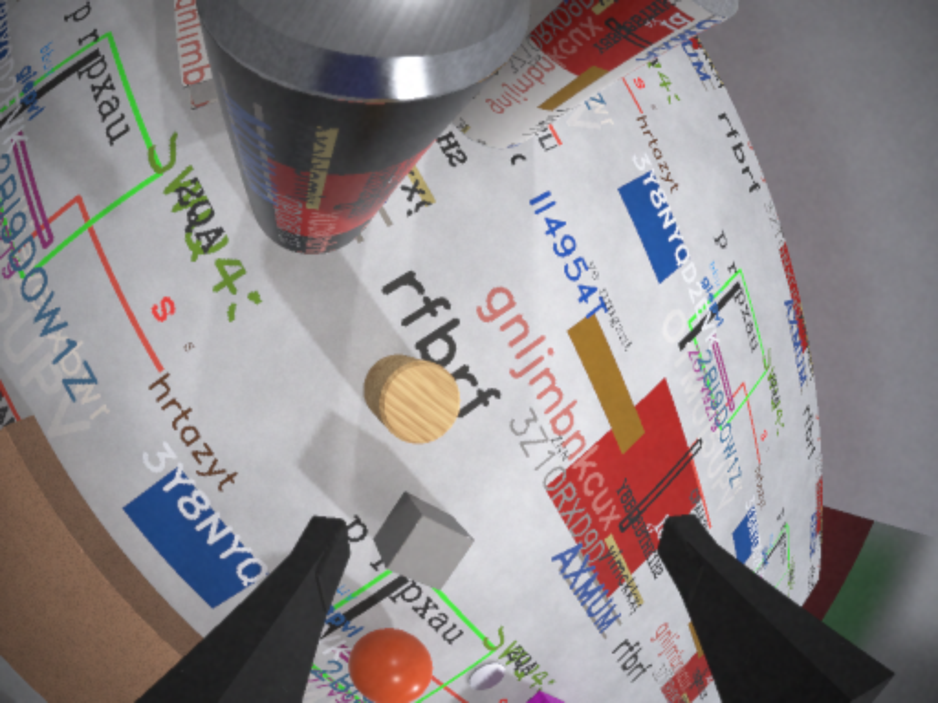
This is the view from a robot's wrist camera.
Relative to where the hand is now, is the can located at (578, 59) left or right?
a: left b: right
b
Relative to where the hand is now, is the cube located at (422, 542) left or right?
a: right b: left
b
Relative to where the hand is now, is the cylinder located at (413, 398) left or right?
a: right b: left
b
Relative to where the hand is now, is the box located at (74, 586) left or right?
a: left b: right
a
